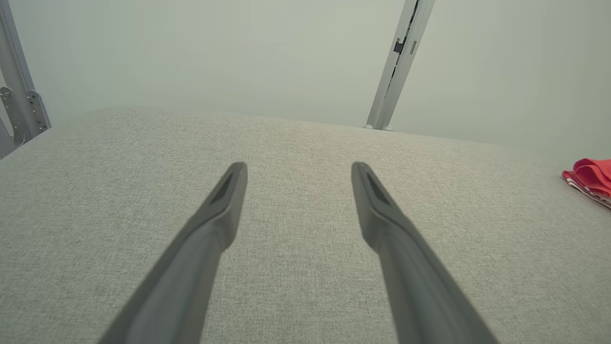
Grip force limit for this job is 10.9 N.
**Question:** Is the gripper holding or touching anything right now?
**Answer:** No, the fingers are open with nothing between them.

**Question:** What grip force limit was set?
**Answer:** 10.9 N

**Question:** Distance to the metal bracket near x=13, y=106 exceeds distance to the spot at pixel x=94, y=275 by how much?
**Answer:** 455 millimeters.

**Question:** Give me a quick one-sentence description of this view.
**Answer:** Two blurry grey gripper fingers reach over a grey fabric-textured surface, with a folded red cloth at the right edge and metal framing against a pale background.

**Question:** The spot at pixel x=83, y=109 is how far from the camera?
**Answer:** 693 millimeters.

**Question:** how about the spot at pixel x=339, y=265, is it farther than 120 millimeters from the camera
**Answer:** Yes.

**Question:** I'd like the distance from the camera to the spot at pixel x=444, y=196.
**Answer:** 331 millimeters.

